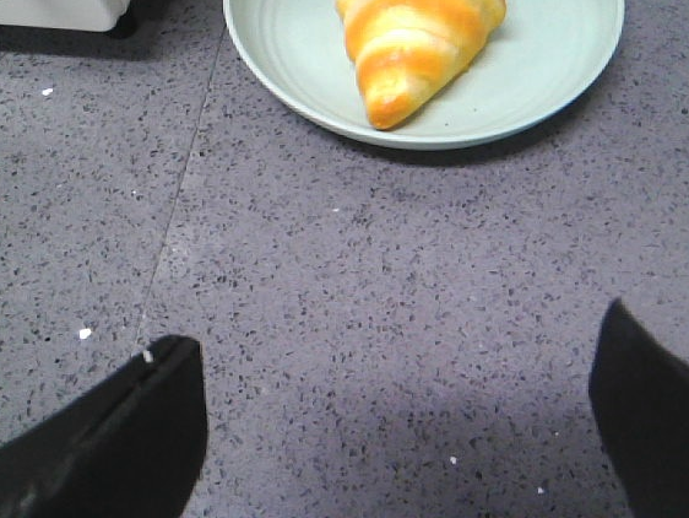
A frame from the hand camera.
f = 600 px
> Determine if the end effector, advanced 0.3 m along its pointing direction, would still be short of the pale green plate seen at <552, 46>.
no
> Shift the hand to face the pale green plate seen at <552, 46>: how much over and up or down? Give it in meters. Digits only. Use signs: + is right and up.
[+0.082, +0.040]
